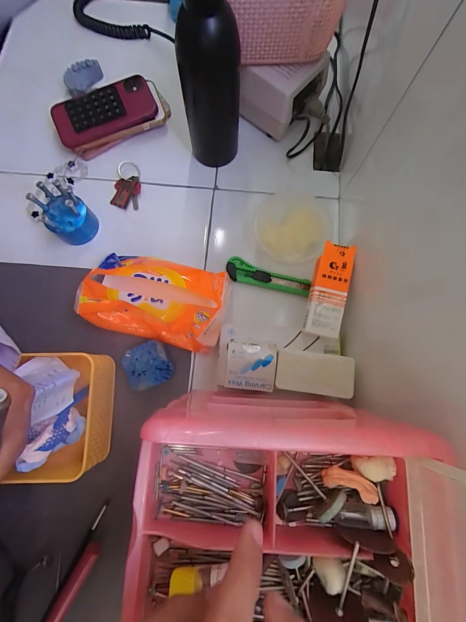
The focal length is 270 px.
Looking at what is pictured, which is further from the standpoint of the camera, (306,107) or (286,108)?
(306,107)

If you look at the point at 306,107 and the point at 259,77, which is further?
the point at 306,107

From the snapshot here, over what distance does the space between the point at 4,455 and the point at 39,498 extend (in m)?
0.18

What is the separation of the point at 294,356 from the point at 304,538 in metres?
0.16

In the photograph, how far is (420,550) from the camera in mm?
144

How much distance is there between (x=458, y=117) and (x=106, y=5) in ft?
1.99

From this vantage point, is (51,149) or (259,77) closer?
(259,77)

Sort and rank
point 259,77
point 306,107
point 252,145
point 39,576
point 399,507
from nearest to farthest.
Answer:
1. point 399,507
2. point 39,576
3. point 259,77
4. point 306,107
5. point 252,145

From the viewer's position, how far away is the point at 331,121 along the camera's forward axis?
416mm

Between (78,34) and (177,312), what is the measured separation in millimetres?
571

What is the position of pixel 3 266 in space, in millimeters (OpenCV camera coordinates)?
(-334, -65, 395)

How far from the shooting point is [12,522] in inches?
12.52

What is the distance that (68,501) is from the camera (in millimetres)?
326

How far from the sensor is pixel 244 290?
388 mm

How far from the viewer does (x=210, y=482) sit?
173mm

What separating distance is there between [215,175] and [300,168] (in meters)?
0.13

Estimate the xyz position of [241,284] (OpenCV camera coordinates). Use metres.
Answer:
(0.012, -0.038, 0.385)

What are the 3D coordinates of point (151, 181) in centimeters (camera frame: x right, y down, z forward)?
(-12.5, -19.8, 41.7)

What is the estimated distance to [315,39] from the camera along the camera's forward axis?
331mm

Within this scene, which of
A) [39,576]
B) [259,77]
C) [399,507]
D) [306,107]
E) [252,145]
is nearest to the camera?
[399,507]

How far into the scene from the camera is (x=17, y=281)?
40.6 cm

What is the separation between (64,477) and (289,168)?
0.50 m

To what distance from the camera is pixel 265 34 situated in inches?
12.51
